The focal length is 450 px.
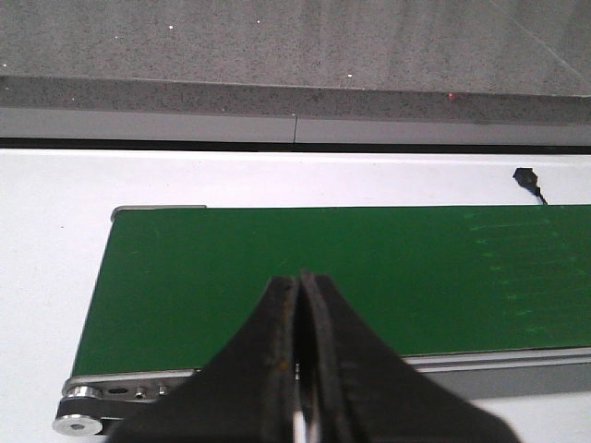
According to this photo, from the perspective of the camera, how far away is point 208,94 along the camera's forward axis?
52.2 centimetres

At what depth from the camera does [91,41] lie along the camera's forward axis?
563 mm

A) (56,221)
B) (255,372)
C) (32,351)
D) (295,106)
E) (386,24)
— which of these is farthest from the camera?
(386,24)

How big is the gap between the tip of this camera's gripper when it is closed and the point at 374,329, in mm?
224

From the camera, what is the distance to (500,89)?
0.566m

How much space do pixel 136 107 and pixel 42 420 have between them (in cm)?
33.3

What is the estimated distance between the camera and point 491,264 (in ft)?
1.249

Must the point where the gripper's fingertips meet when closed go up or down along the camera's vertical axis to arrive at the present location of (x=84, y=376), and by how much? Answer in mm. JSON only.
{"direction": "down", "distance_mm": 73}

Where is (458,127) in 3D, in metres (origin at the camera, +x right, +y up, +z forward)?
(0.210, 0.097, 0.591)

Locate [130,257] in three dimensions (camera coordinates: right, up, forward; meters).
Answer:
(-0.129, -0.043, 0.355)

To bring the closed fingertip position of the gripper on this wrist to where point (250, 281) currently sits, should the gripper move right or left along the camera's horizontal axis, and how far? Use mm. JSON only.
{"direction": "left", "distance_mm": 35}

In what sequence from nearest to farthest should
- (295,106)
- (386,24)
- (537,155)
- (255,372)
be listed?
1. (255,372)
2. (295,106)
3. (537,155)
4. (386,24)

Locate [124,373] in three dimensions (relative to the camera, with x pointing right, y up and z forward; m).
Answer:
(-0.107, -0.106, 0.286)

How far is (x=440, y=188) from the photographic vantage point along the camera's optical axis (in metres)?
0.562

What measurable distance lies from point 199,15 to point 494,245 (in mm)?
507

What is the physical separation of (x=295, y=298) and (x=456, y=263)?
31.2 cm

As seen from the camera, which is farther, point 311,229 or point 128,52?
point 128,52

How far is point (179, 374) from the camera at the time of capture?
0.947 feet

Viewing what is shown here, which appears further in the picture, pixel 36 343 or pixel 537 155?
pixel 537 155

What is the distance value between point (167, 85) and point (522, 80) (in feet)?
1.442

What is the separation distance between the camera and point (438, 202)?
21.37 inches

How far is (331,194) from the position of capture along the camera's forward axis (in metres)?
0.537

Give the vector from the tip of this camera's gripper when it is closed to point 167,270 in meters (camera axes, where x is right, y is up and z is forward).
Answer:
(-0.098, -0.019, 0.233)

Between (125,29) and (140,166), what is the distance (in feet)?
0.637

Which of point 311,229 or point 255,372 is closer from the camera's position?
point 255,372

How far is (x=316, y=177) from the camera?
558 millimetres

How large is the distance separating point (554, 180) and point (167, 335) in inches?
20.54
